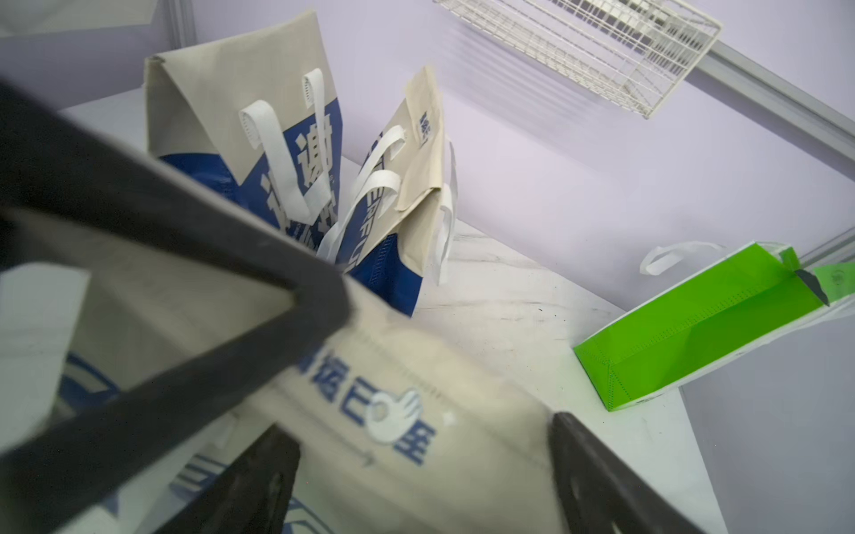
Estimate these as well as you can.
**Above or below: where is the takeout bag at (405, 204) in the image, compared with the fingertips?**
Above.

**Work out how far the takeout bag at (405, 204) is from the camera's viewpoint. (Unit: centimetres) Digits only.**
18.1

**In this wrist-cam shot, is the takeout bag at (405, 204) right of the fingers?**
Nope.

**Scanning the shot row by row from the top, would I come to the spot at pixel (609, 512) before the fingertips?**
Nope.

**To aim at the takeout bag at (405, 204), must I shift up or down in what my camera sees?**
up

